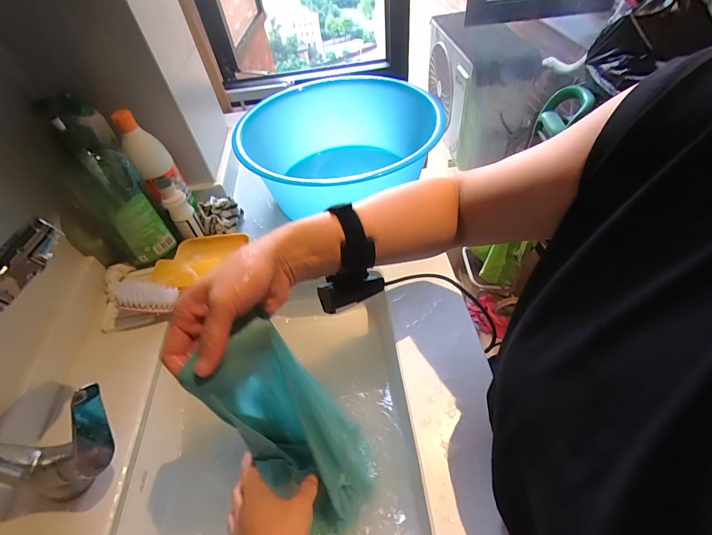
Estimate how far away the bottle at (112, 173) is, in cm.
54.1
